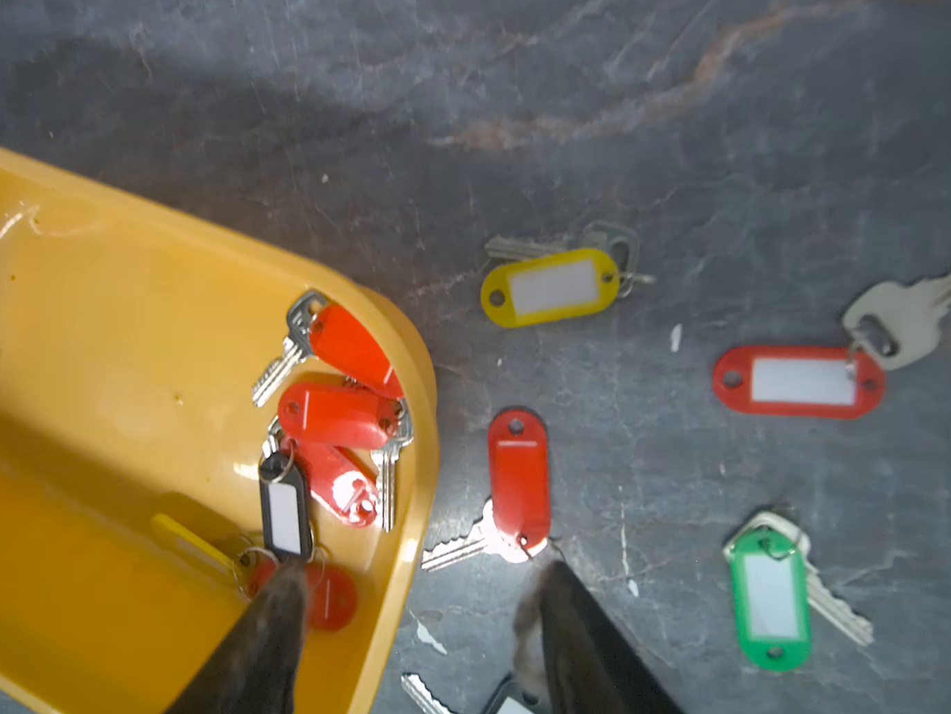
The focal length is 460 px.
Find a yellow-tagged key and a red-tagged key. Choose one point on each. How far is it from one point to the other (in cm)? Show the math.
Yellow-tagged key: at (567, 284), depth ≈ 16.7 cm
Red-tagged key: at (824, 382), depth ≈ 15.3 cm
Offset across the image ≈ 8.7 cm
Depth offset = 16.7 - 15.3 = 1.4 cm
Distance = sqrt(offset across the image^2 + depth offset^2) = sqrt(8.7^2 + 1.4^2) = 8.8 cm
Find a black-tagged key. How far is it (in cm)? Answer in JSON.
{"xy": [287, 534], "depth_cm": 19.4}
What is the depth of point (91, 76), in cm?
20.7
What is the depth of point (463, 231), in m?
0.177
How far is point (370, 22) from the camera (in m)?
0.179
